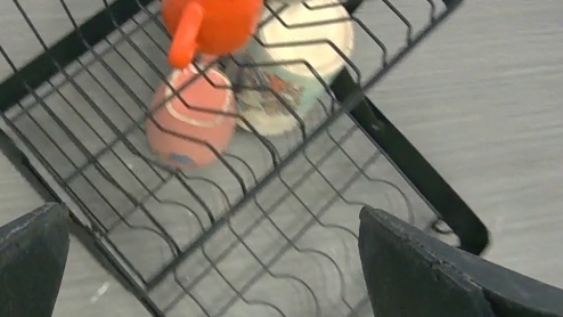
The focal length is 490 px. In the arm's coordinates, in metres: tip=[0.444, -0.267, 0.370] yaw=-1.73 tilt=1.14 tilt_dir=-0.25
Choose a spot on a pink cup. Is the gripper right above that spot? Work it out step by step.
Pink cup: pixel (192, 123)
Spot straight below the gripper: (152, 265)
Gap right in the picture: about 0.020 m
Gap up in the picture: about 0.102 m
Picture right, in the arm's axes = (cos(yaw), sin(yaw)) = (cos(-1.73), sin(-1.73)) = (-0.159, -0.987)
Picture up, in the arm's axes = (-sin(yaw), cos(yaw)) = (0.987, -0.159)
Move = gap right * picture right + gap up * picture up = 0.020 * (-0.159, -0.987) + 0.102 * (0.987, -0.159) = (0.097, -0.036) m
Goal = tip + move = (0.444, -0.267) + (0.097, -0.036) = (0.541, -0.303) m
Distance to move = sqrt(0.097^2 + (-0.036)^2) = 0.103 m
Lined up (within 0.02 m)? 0.103 >= 0.02, so no
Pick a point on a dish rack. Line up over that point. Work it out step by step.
Dish rack: pixel (236, 258)
Spot straight below the gripper: (152, 265)
Gap right in the picture: about 0.079 m
Gap up in the picture: about 0.008 m
Picture right, in the arm's axes = (cos(yaw), sin(yaw)) = (cos(-1.73), sin(-1.73)) = (-0.159, -0.987)
Picture up, in the arm's axes = (-sin(yaw), cos(yaw)) = (0.987, -0.159)
Move = gap right * picture right + gap up * picture up = 0.079 * (-0.159, -0.987) + 0.008 * (0.987, -0.159) = (-0.005, -0.079) m
Goal = tip + move = (0.444, -0.267) + (-0.005, -0.079) = (0.439, -0.346) m
Distance to move = sqrt((-0.005)^2 + (-0.079)^2) = 0.079 m
Lined up to begin with (within 0.02 m)? 0.079 >= 0.02, so no
